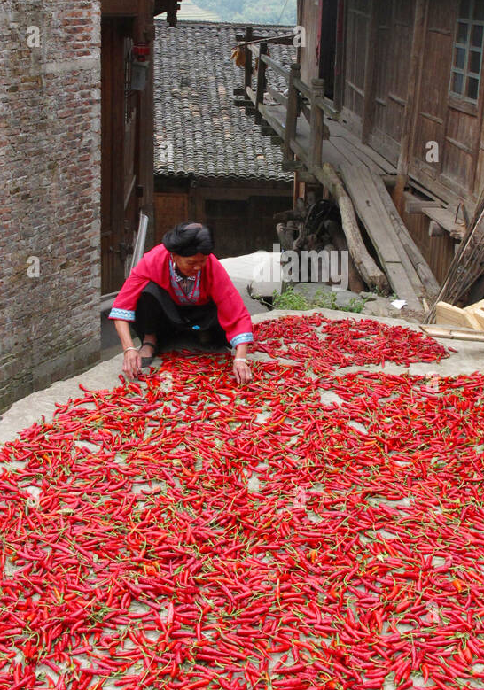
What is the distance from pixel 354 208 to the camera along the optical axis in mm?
13413

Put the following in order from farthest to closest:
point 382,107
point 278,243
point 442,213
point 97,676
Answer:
point 278,243 → point 382,107 → point 442,213 → point 97,676

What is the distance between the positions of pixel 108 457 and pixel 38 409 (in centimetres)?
88

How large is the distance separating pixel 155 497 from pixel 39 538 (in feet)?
2.17

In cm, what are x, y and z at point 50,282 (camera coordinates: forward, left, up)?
(999, 195, 65)

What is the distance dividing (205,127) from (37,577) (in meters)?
20.3

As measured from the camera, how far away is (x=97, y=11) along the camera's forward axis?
10.0 meters

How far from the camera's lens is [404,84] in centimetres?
1482

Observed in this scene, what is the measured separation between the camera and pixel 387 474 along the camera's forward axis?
5257 millimetres

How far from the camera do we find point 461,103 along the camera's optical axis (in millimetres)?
11781

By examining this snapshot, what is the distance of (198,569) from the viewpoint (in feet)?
14.3

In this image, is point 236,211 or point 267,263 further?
point 236,211

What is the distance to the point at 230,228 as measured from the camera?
2356cm

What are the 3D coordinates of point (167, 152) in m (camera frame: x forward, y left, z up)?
(22.31, 1.73, 4.46)

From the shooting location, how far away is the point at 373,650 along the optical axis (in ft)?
12.6

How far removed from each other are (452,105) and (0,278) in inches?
244

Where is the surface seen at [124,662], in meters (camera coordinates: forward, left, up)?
(3.78, 0.45, -1.21)

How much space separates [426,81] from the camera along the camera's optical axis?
13222 millimetres

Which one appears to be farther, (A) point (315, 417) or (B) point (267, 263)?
(B) point (267, 263)

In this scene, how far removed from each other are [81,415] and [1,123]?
3.96 m

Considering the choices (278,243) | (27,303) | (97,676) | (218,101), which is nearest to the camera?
(97,676)

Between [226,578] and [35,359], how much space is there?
6.11 m

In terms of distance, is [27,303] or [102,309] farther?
[102,309]
